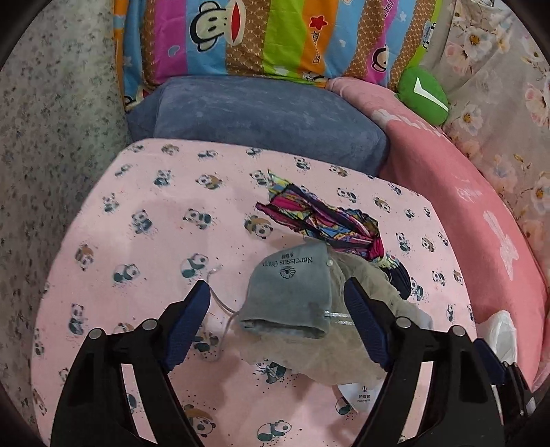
Q: Of the point at (229, 392) and the pink panda-print cloth at (144, 241), which has the smaller depth?
A: the point at (229, 392)
Q: Give the depth of the grey pouch at (292, 285) relative to the camera.
A: 17.2 cm
Q: Tell me how much more distant the point at (195, 132) is than the point at (109, 319).
A: 24.1 cm
